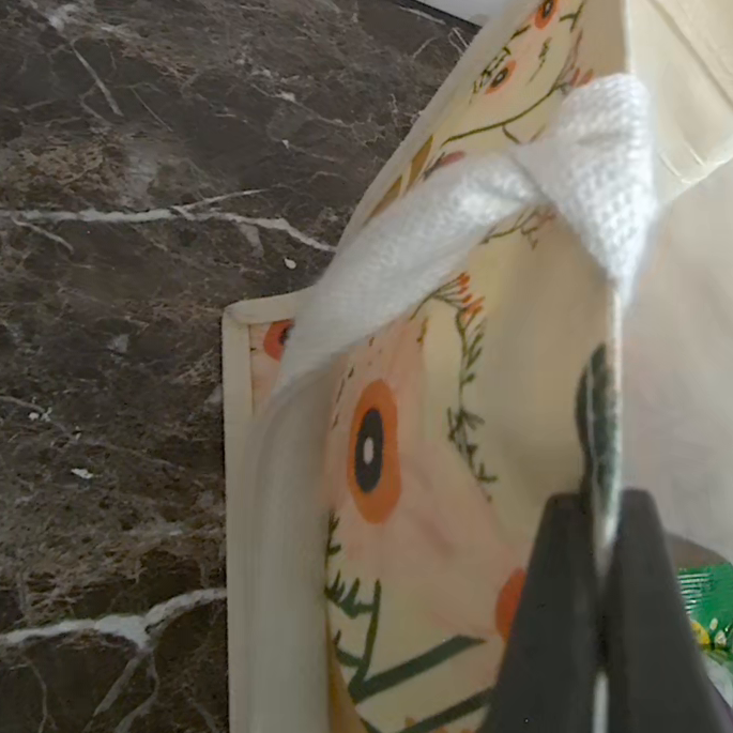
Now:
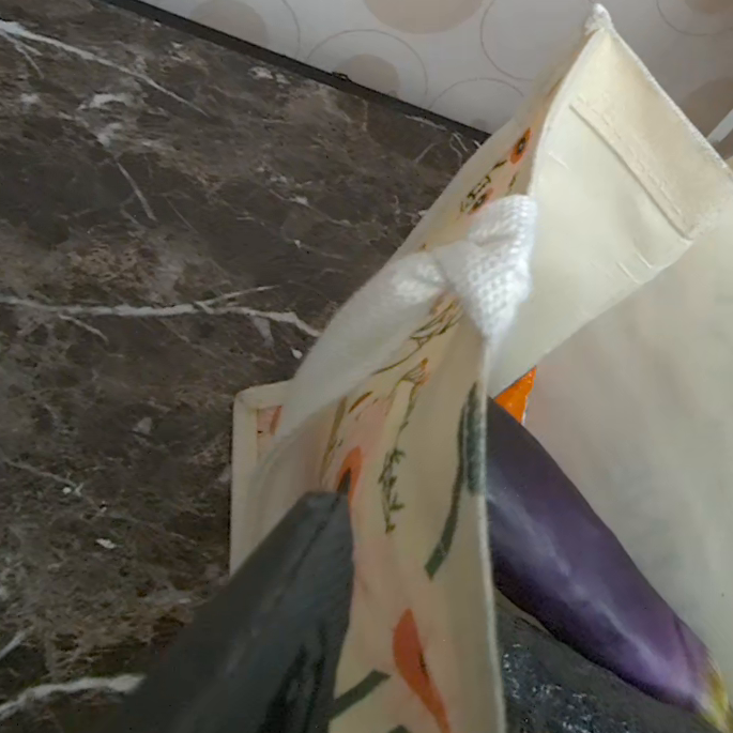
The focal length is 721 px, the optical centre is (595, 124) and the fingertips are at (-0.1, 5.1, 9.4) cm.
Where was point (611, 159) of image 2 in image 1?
[658, 21]
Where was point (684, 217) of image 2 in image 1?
out of view
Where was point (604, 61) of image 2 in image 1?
out of view
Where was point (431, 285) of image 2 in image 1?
[512, 200]
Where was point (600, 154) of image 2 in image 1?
[644, 14]
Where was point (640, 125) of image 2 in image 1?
out of view
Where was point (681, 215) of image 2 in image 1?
out of view
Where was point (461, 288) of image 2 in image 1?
[567, 208]
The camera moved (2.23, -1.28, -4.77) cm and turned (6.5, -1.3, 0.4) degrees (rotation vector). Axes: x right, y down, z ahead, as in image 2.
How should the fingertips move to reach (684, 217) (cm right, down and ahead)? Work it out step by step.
In image 1: out of view, so can't triangulate
Depth by eye: about 23.9 cm
Right of the camera: about 3.0 cm
Down from the camera: about 2.9 cm
From the fingertips = (right, down, depth) - fingertips = (3.0, 2.9, 23.9) - (-0.1, 5.1, 9.4) = (3.1, -2.2, 14.5) cm
If I closed now, would that point be between the fingertips? no
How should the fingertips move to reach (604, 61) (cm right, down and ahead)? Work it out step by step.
In image 1: out of view, so can't triangulate
Depth by eye: about 21.5 cm
Right of the camera = (x - centre x) * depth / focal length = (604 - 595) * 21.5 / 721 = 0.3 cm
Down from the camera = (y - centre y) * depth / focal length = (61 - 124) * 21.5 / 721 = -1.9 cm
From the fingertips = (right, down, depth) - fingertips = (0.3, -1.9, 21.5) - (-0.1, 5.1, 9.4) = (0.4, -7.0, 12.1) cm
If I closed now, would that point be between the fingertips? no
